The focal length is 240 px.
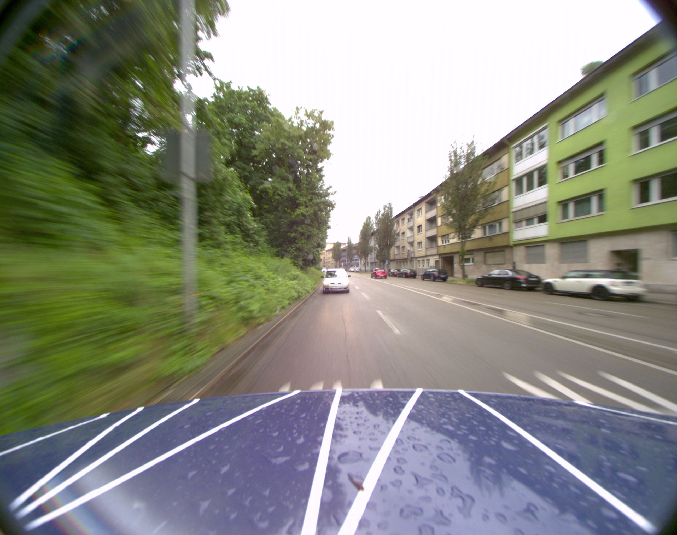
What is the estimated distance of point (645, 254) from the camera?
495 inches

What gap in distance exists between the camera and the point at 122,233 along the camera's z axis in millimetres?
5480

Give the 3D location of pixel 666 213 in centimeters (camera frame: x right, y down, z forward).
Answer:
(1579, -273, 1148)

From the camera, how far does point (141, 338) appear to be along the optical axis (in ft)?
10.3

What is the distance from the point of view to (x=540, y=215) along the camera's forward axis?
60.1 feet

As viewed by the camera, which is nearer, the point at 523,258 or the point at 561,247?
the point at 561,247

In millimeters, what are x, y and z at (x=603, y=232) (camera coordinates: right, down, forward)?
(15648, -2249, 14107)

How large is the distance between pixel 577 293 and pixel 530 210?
1032cm

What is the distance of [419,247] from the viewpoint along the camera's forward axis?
140ft

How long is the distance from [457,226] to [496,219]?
422 cm

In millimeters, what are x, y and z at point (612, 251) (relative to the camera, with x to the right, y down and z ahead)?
(16075, -1114, 13994)

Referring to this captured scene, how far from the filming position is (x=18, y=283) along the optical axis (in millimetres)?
2201

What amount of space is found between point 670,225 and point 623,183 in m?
3.23

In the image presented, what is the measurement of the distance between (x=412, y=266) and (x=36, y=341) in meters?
46.9

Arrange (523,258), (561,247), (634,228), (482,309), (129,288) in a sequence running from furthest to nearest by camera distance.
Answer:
1. (523,258)
2. (561,247)
3. (634,228)
4. (482,309)
5. (129,288)

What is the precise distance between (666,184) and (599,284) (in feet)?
22.2

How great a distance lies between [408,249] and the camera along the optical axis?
47.5 m

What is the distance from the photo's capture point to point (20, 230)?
328 cm

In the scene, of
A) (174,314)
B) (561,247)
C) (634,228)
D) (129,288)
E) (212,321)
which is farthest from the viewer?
(561,247)

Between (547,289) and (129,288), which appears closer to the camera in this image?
(129,288)

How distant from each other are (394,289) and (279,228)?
13.9 metres

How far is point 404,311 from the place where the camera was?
8.89 meters
